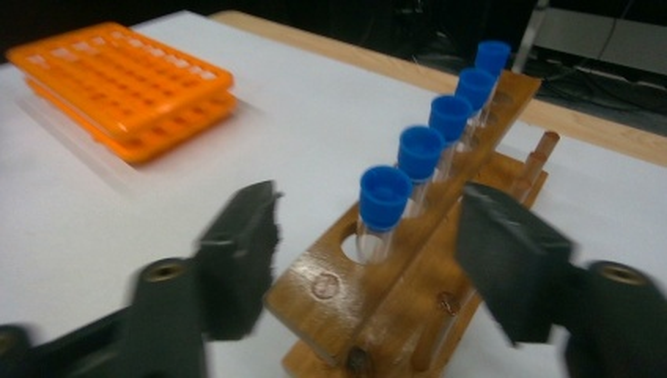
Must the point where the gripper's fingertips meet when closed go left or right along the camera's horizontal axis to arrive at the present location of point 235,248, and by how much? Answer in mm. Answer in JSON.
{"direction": "left", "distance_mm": 28}

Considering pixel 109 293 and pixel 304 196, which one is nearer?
pixel 109 293

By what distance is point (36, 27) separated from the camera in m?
0.896

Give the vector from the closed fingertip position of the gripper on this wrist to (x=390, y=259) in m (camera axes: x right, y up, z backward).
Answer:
(0.014, -0.021, -0.023)

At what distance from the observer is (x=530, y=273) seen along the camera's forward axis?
0.215 ft

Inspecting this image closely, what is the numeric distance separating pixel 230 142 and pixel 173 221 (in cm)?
10.3

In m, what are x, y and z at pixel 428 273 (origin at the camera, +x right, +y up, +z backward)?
(0.059, -0.052, -0.211)

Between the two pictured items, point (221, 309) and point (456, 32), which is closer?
point (221, 309)

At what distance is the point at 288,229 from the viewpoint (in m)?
0.255

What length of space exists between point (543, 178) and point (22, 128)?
19.74 inches

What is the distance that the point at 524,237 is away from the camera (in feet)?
0.224

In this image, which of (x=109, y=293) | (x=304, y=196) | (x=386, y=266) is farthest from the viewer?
(x=304, y=196)

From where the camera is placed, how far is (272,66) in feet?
1.485

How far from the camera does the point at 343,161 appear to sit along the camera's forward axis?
311 millimetres

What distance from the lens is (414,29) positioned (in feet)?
5.993

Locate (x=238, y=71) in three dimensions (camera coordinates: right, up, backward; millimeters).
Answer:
(-123, 151, -443)

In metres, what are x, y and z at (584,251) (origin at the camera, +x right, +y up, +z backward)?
(0.177, -0.044, -0.239)

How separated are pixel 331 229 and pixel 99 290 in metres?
0.174

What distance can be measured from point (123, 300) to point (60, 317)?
3.5 cm

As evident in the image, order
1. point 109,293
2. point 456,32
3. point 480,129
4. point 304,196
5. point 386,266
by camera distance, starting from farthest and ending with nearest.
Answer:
point 456,32 > point 304,196 > point 109,293 > point 480,129 > point 386,266

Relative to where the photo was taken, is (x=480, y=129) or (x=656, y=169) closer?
(x=480, y=129)

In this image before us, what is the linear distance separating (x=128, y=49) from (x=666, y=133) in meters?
1.877

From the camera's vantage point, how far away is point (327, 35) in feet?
5.215

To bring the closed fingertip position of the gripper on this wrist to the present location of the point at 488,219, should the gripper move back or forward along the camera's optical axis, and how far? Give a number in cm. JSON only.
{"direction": "back", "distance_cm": 3.3}

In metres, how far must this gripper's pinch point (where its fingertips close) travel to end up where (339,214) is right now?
0.153

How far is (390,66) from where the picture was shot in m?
0.496

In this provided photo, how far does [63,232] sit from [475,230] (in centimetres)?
29.2
